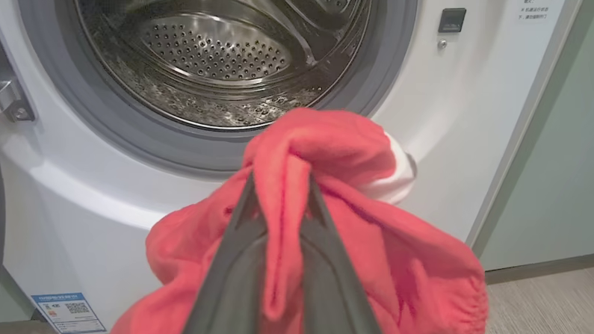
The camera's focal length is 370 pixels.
Looking through the camera, pixel (465, 66) is about 353 mm away.
Measured from the camera, pixel (238, 247) is 76 mm away.
The Euclidean distance from pixel (394, 79) to pixel (465, 66) measures 69 mm.
Measured point to point, pixel (238, 247) and pixel (292, 196) are 17 mm apart.
